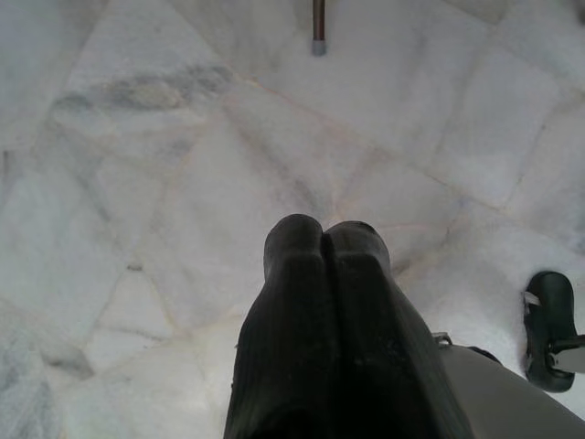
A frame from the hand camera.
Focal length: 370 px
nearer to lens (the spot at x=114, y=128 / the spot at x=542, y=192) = spot at x=542, y=192
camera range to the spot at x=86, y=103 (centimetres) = 75
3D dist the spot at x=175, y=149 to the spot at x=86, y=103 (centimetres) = 22
